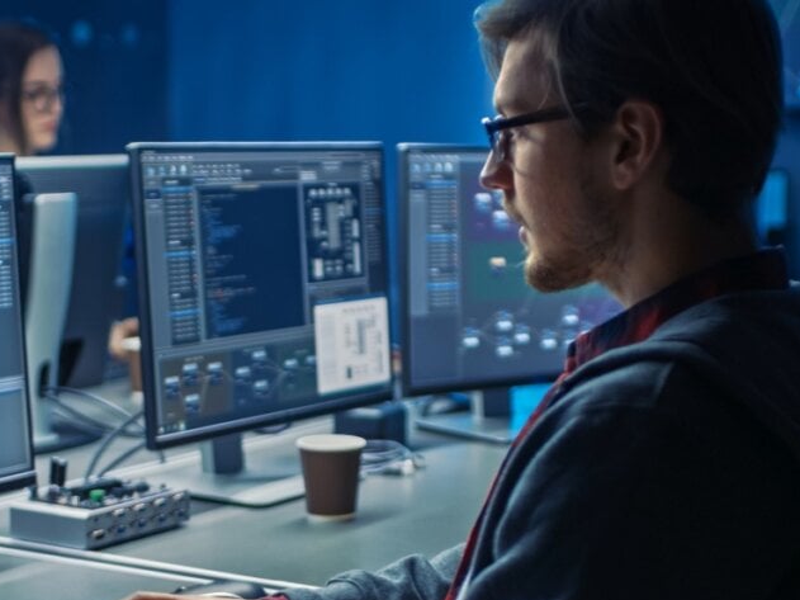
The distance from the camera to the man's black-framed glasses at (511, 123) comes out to 1.9 m.
